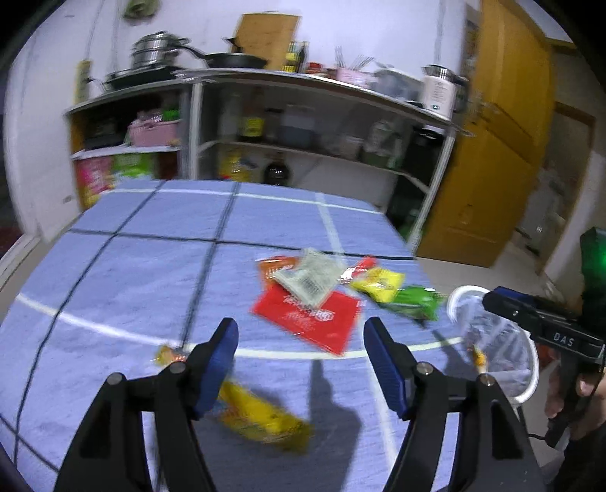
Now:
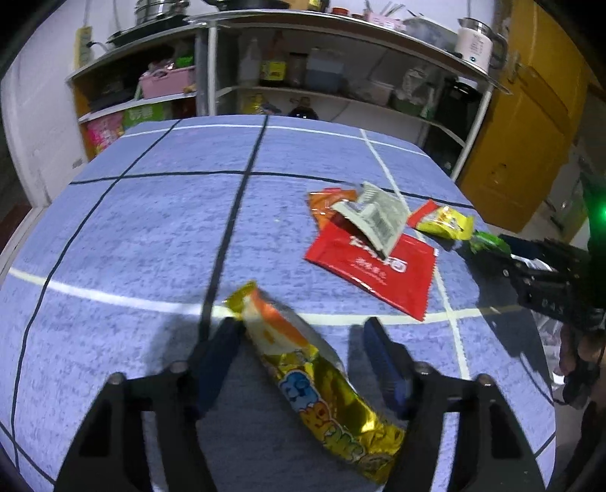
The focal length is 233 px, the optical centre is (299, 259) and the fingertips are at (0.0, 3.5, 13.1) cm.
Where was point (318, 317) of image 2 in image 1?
[259, 352]
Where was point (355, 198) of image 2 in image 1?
[293, 265]
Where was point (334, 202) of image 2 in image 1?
[277, 269]
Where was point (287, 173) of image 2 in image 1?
[247, 242]
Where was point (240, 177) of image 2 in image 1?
[209, 245]
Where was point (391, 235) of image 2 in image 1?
[320, 292]
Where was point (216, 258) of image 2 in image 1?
[190, 309]
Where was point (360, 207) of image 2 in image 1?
[296, 273]
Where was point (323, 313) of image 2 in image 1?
[262, 349]
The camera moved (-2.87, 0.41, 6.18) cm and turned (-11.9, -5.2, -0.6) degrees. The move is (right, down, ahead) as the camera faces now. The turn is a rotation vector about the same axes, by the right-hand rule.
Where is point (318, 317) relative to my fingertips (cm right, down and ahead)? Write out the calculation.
In image 1: (259, 352)
Lens distortion: too large to triangulate
Estimated depth ≈ 13.2 cm
Right of the camera = (x - centre x) · depth / focal length = (318 - 299) · 13.2 / 233 = 1.1 cm
Down from the camera = (y - centre y) · depth / focal length = (317 - 259) · 13.2 / 233 = 3.3 cm
Offset = (right, down, depth) - fingertips = (1.1, 3.3, 13.2) - (0.0, 3.5, 13.1) = (1.1, -0.2, 0.1) cm
Between the fingers? yes
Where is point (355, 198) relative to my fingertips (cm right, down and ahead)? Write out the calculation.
In image 1: (293, 265)
Lens distortion: too large to triangulate
Estimated depth ≈ 19.5 cm
Right of the camera ≈ 4.8 cm
Down from the camera ≈ -5.3 cm
Offset = (right, down, depth) - fingertips = (4.8, -5.3, 19.5) - (0.0, 3.5, 13.1) = (4.8, -8.8, 6.4) cm
Between the fingers? no
